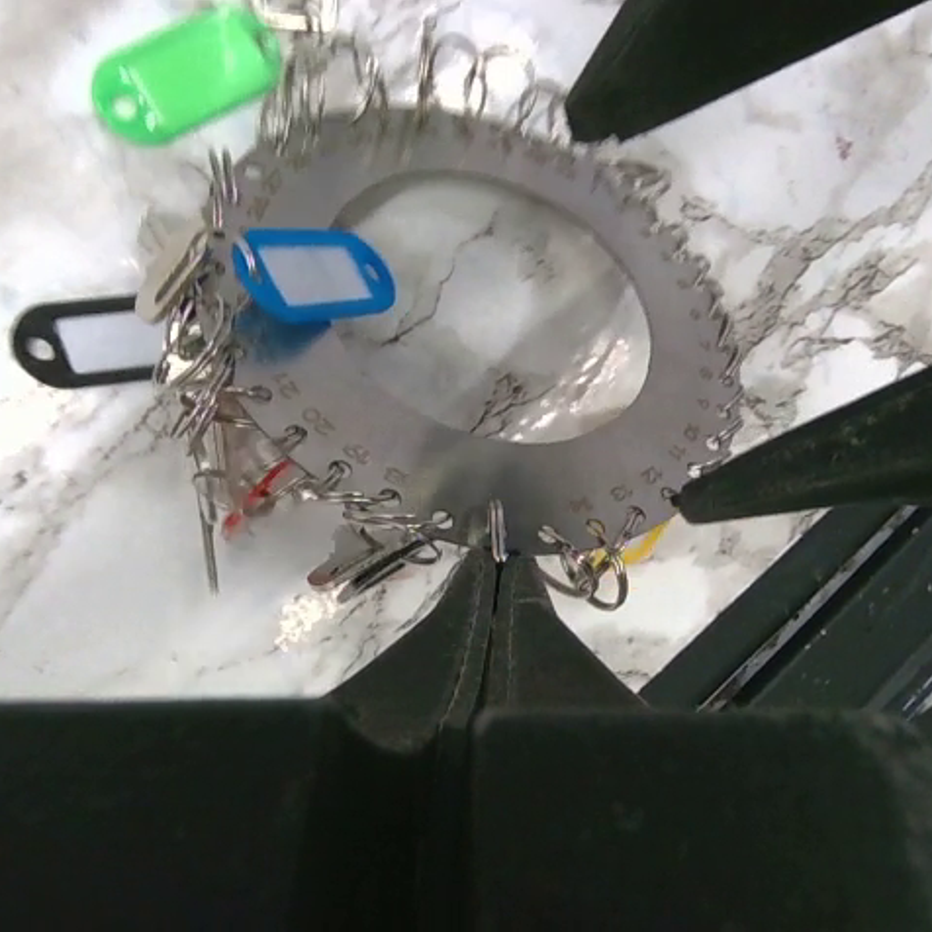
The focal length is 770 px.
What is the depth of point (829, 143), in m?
0.28
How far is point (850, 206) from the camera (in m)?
0.28
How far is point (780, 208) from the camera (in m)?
0.27
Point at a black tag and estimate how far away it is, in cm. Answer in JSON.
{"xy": [91, 345], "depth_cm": 19.7}
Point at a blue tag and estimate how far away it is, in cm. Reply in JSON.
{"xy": [312, 277], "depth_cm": 16.5}
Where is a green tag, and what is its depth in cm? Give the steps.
Location: (185, 75)
Opposite edges: (97, 117), (274, 34)
Size in the image = sqrt((274 - 97)^2 + (117 - 34)^2) = 195 px
Real size: about 5.1 cm
Distance = focal length * real size / size in the image = 770 * 5.1 / 195 = 20.1 cm
